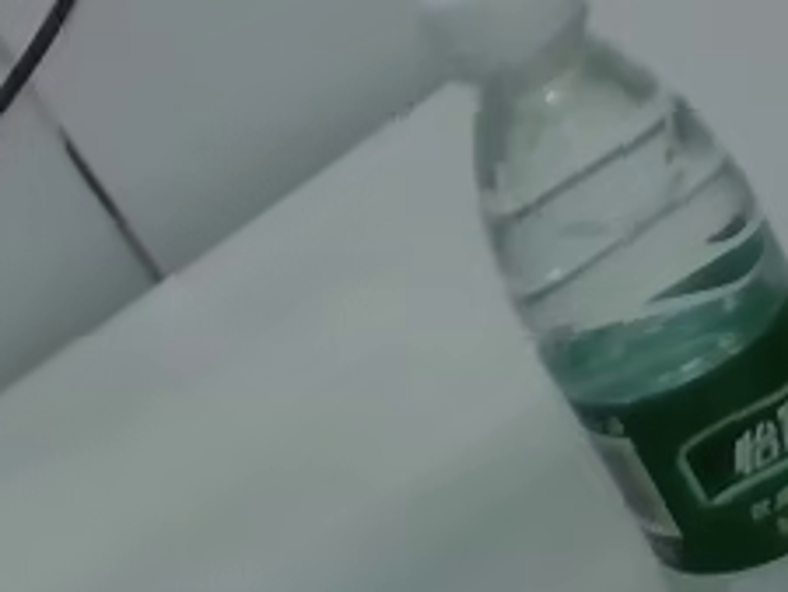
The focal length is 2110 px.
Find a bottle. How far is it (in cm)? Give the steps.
Position in the image: (653, 285)
Edge pixels: (540, 346), (766, 227)
Size in pixels = sqrt((766 - 540)**2 + (346 - 227)**2) = 255 px
Physical size ~ 5.6 cm
Distance = focal length * physical size / size in pixels = 2110 * 5.6 / 255 = 46.3 cm
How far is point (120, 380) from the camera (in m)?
0.840
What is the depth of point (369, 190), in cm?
87.2
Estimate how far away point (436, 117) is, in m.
0.898
